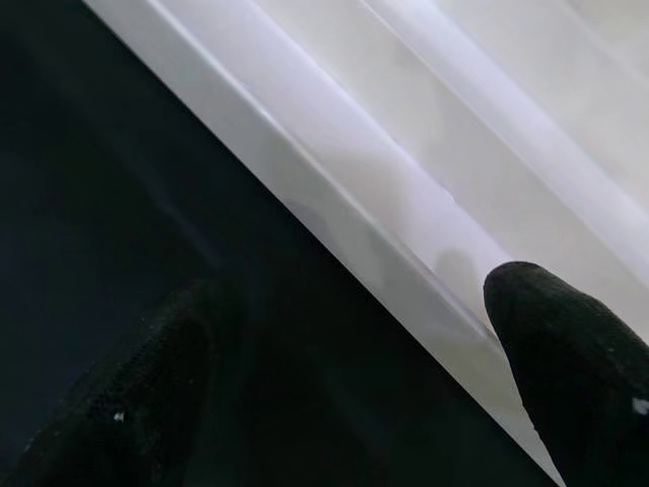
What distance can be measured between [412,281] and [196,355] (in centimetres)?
6.3

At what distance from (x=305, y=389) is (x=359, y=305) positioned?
3.1cm

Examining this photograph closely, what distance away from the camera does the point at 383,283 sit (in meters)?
0.125

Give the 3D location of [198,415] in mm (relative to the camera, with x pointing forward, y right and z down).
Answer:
(80, -25, 35)

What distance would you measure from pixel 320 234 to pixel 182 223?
4.5cm

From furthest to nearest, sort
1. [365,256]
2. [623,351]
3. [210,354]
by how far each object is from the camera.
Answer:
[365,256]
[210,354]
[623,351]

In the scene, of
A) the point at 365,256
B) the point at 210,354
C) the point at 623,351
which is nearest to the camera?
the point at 623,351

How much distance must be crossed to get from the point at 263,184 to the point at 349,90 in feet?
0.156

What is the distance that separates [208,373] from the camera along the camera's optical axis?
0.278 feet

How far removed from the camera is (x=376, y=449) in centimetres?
12.2

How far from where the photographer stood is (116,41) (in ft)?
0.464

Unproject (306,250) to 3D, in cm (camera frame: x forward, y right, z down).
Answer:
(13.6, -0.6, 0.4)

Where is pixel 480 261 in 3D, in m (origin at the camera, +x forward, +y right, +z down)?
(0.142, 0.053, 0.008)

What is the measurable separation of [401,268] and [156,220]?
0.078 metres

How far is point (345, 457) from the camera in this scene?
11.8cm

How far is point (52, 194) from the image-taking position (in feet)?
0.416

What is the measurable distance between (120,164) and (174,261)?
3.7cm

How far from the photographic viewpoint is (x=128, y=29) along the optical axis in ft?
0.443

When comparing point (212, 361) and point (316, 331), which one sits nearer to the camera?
point (212, 361)

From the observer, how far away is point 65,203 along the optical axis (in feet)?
0.416

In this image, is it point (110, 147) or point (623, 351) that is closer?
point (623, 351)

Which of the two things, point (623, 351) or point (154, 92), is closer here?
point (623, 351)

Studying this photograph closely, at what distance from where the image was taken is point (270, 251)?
0.134 metres
